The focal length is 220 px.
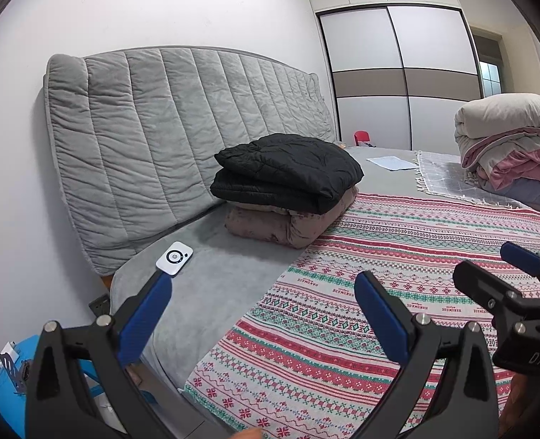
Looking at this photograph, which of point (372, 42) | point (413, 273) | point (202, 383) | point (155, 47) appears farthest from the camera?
point (372, 42)

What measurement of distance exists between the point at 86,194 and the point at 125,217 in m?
0.118

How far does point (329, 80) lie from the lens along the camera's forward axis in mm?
1866

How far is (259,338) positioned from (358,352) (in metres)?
0.150

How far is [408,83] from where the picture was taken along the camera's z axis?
57.97 inches

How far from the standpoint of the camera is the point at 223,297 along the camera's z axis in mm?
391

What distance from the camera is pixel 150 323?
79mm

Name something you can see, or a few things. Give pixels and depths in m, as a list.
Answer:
- headboard [164, 137]: 0.532 m
- black jacket [289, 169]: 0.422 m
- grey sheet [214, 283]: 0.429 m

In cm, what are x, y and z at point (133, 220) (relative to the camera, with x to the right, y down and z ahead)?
(-33.6, 0.5, 46.5)

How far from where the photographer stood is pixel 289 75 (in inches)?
43.89

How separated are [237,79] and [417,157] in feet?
3.732

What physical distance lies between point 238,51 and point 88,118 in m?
0.749

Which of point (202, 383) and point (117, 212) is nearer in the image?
point (202, 383)

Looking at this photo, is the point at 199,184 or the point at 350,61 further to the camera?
the point at 350,61

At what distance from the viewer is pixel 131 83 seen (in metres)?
0.424

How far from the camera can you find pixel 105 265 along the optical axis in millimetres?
418

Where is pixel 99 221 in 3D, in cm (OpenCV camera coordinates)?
(-39.7, 0.8, 39.7)

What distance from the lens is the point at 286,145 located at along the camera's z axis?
50.7 centimetres
